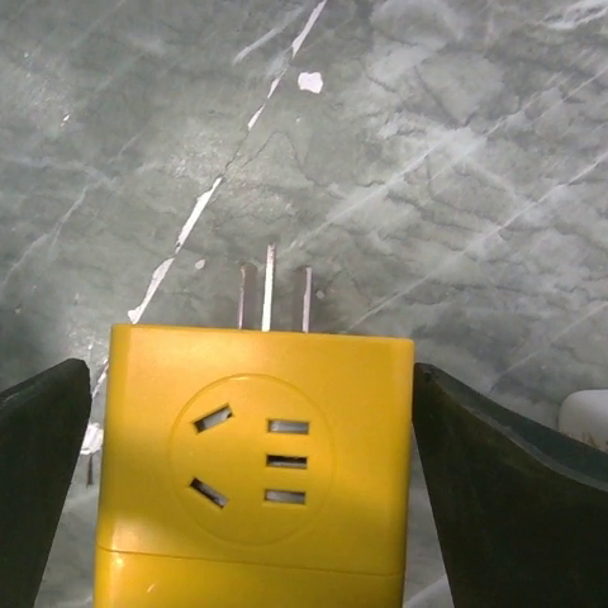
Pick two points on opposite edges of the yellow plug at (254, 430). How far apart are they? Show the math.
Actual span: about 5.7 cm
Edges: (105, 425), (409, 437)
Apparent span = sqrt((409 - 105)^2 + (437 - 425)^2) = 304 px
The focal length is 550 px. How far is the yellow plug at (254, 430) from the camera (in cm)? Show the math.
Depth = focal length * actual span / apparent span = 550 * 5.7 / 304 = 10.3 cm
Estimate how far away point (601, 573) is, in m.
0.063
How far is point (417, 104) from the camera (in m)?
0.154
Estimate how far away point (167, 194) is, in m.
0.162
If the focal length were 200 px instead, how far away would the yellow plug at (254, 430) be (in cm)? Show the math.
Depth = focal length * actual span / apparent span = 200 * 5.7 / 304 = 3.8 cm
